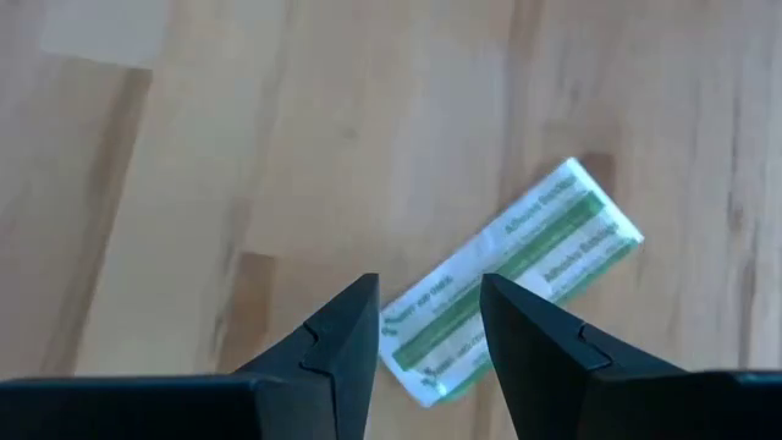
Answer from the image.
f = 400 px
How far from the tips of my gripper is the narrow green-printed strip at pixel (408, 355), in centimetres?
3

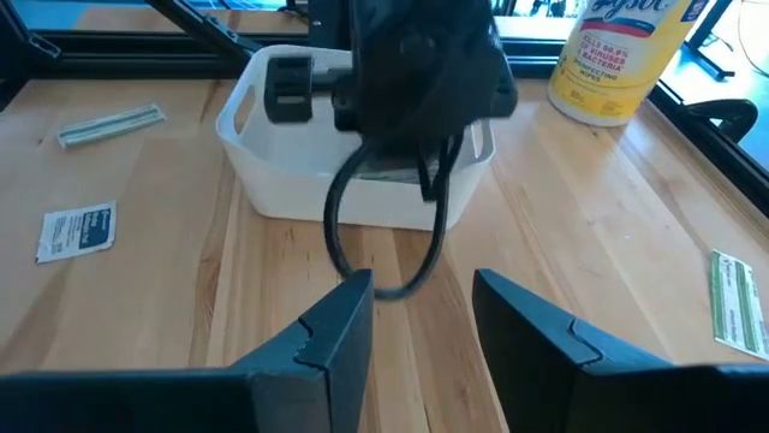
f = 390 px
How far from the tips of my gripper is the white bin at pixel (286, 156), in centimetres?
29

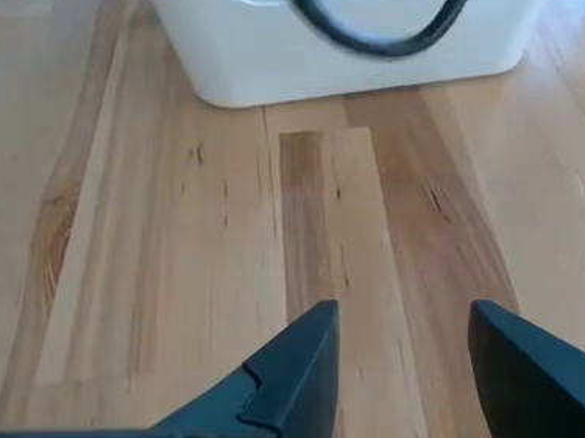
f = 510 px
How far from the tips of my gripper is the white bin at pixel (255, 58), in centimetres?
17

